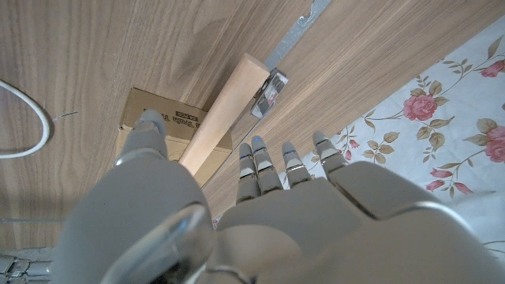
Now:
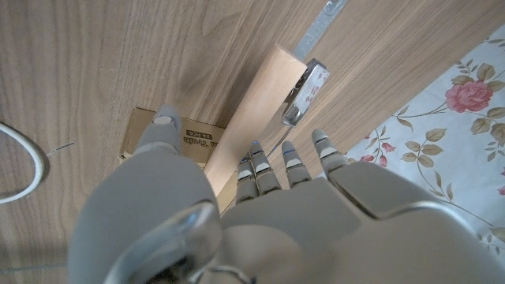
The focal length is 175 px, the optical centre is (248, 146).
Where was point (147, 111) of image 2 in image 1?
[142, 91]
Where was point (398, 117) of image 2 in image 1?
[366, 118]
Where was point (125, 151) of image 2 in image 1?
[124, 124]
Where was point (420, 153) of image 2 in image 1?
[377, 151]
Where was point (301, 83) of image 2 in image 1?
[267, 84]
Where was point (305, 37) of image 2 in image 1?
[281, 43]
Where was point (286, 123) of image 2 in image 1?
[255, 115]
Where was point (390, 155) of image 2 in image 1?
[355, 151]
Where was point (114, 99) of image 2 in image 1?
[115, 79]
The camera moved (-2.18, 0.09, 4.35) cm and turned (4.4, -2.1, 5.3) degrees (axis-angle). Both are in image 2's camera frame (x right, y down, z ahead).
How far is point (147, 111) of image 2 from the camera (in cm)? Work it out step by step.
Match in image 1: (142, 91)
Lens distortion: small
Corrected for the turn = (142, 91) rotated by (-4.4, 2.1, -5.3) degrees = (149, 116)
Disparity in y = 116 - 111 = 5 px, too small to triangulate
Estimated depth ~ 19.9 cm
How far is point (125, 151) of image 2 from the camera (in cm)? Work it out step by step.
Match in image 1: (124, 124)
Lens distortion: small
Corrected for the turn = (124, 124) rotated by (-4.4, 2.1, -5.3) degrees = (133, 149)
Disparity in x = 133 - 125 = 8 px, too small to triangulate
Estimated depth ~ 15.6 cm
